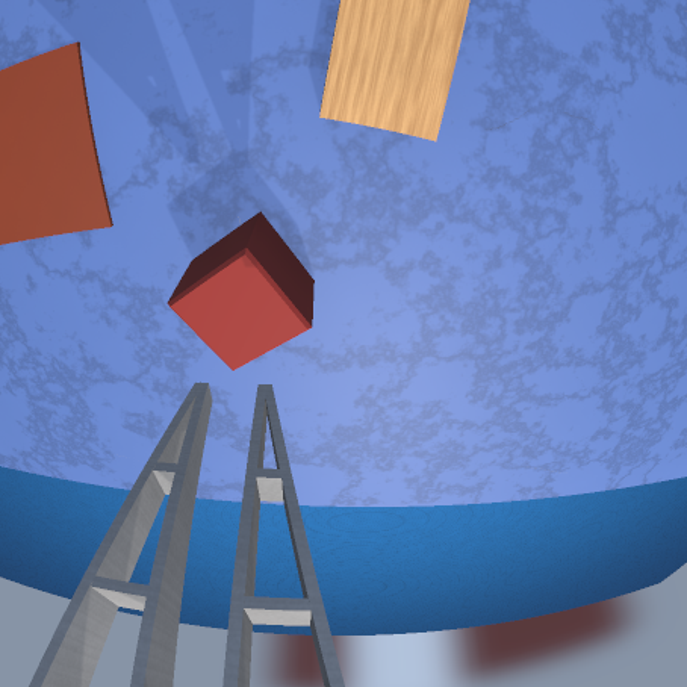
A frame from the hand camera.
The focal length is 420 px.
How far back from the lens is the block near (245,294)? Measure in centimeters. -> 13.8 centimeters.
Tell me: the tile near (29,150) or the spot at (221,507), which is nearer the camera? -> The tile near (29,150).
At what distance from the camera does the spot at (684,439) appear? Measure in centimeters. -> 27.0 centimeters.
